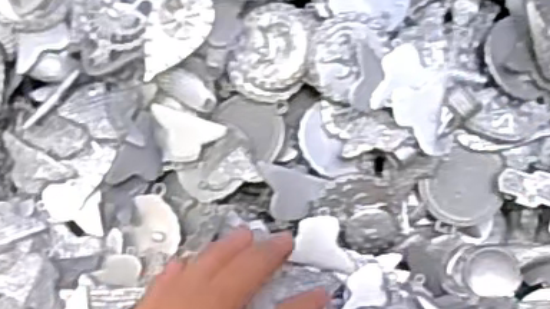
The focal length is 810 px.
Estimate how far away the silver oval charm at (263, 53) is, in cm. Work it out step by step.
Edges: (269, 3), (269, 103)
Actual size ≈ 4.4 cm
Size in the image = 103 - 3 = 100 px
Depth = focal length × actual size / size in the image = 810 × 4.4 / 100 = 35.6 cm
